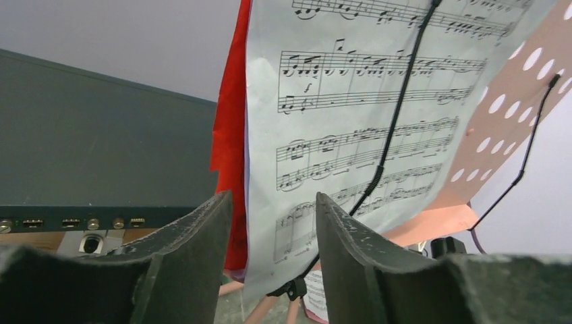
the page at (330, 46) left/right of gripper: right
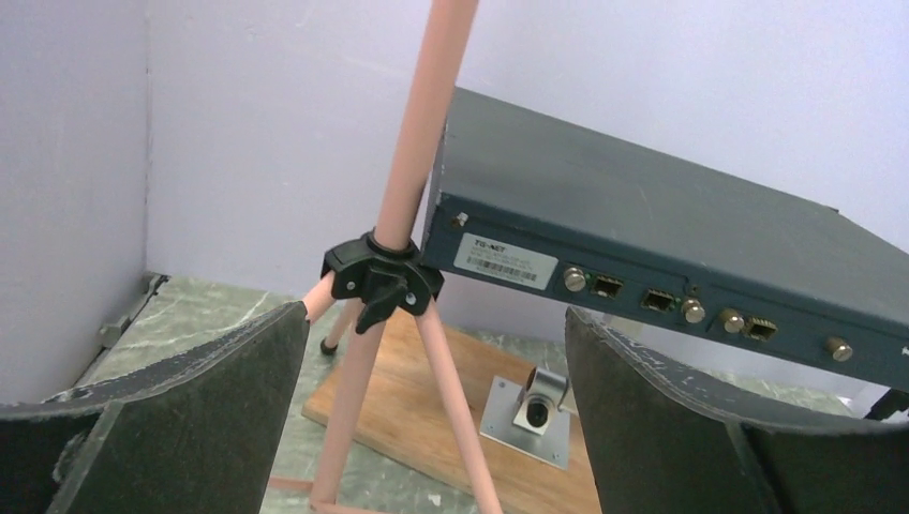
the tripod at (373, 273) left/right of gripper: left
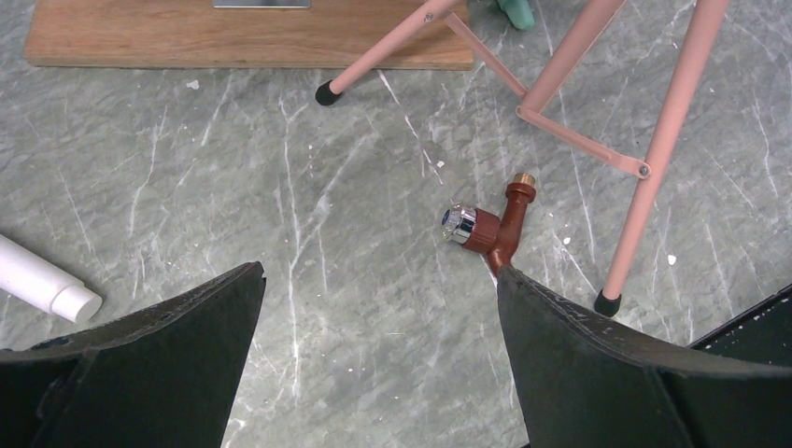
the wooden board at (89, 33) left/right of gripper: left
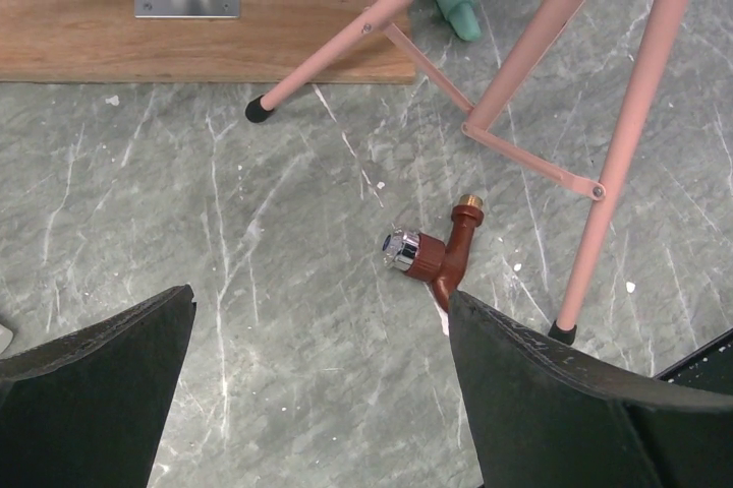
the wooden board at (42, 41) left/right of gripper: left
